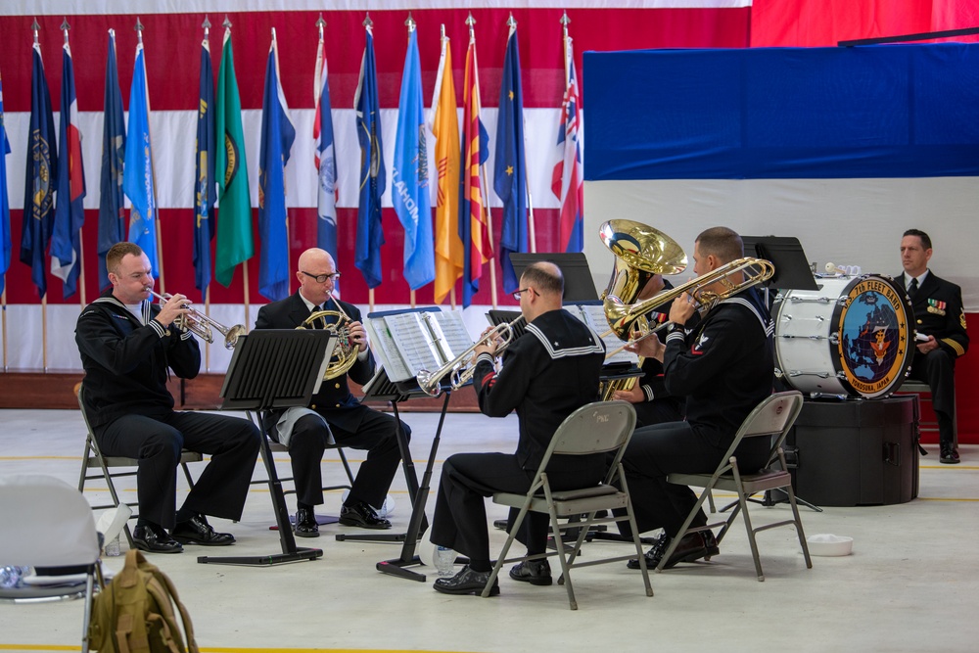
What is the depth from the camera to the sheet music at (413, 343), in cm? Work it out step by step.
Edges: (402, 313), (428, 370)
Real size parallel to the image plane: about 29.1 cm
Size in the image = sqrt((428 - 402)^2 + (370 - 313)^2) = 63 px
Focal length: about 2370 px
Distance = focal length * real size / size in the image = 2370 * 29.1 / 63 = 1094.7 cm
